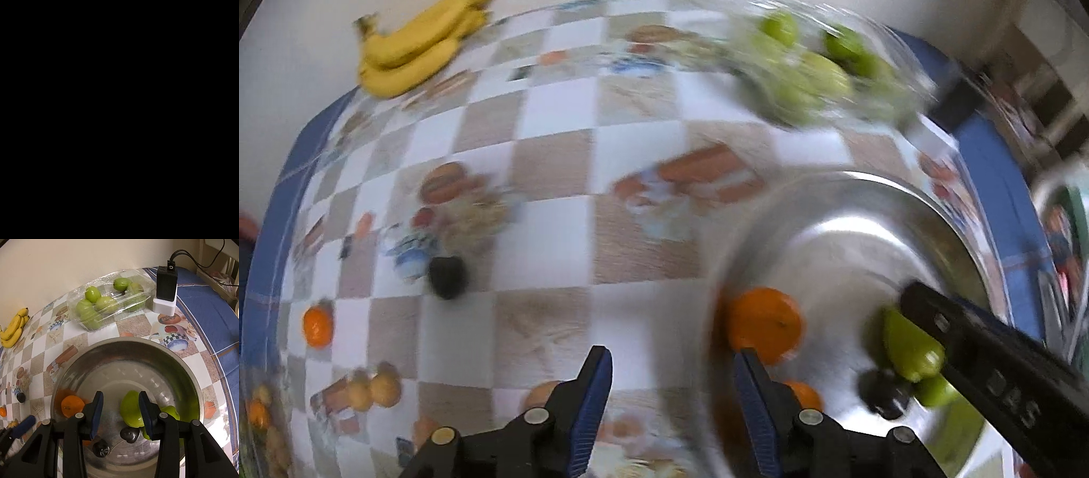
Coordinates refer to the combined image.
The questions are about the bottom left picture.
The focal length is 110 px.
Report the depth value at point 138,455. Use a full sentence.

The depth of point 138,455 is 0.125 m.

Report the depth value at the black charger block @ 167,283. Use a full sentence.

The depth of the black charger block @ 167,283 is 0.155 m.

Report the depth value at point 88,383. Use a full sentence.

The depth of point 88,383 is 0.189 m.

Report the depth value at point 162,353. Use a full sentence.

The depth of point 162,353 is 0.154 m.

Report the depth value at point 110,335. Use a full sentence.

The depth of point 110,335 is 0.223 m.

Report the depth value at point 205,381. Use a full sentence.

The depth of point 205,381 is 0.145 m.

